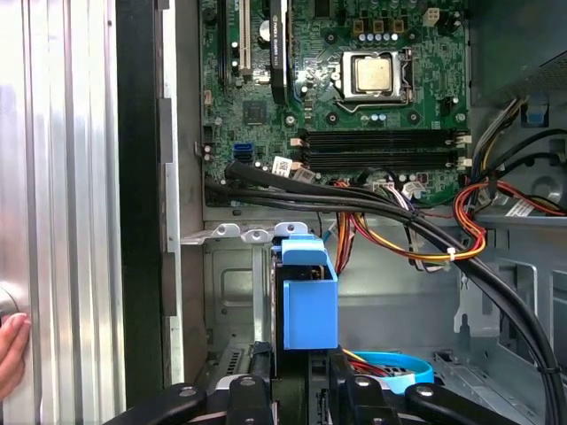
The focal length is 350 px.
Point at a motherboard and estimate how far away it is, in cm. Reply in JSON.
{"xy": [325, 90], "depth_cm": 32.2}
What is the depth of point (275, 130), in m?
0.322
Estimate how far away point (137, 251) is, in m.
0.166
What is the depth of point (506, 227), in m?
0.269
